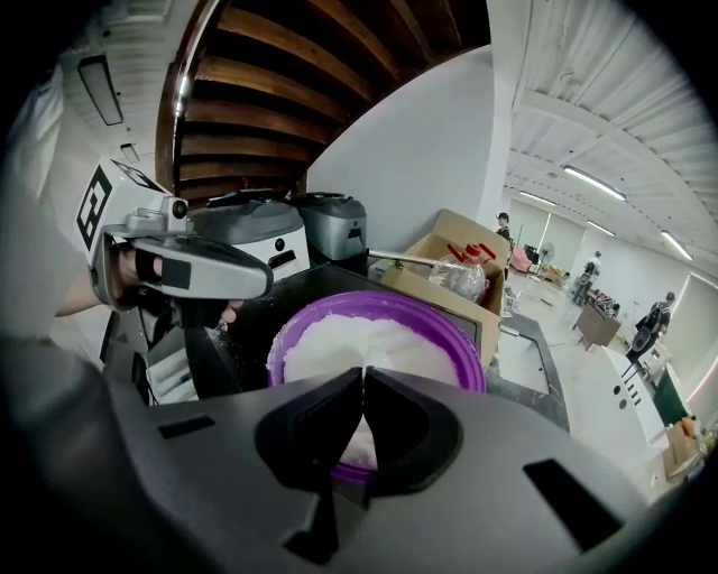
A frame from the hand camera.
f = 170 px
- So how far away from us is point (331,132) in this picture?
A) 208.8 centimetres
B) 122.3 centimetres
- B
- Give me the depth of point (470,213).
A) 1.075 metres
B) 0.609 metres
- A
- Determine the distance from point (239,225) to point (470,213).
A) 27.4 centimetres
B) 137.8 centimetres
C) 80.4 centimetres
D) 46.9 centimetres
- B
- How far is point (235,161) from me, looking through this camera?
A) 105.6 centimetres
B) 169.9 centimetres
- A
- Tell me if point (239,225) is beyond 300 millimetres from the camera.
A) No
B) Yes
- B
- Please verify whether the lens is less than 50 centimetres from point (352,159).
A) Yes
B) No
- B
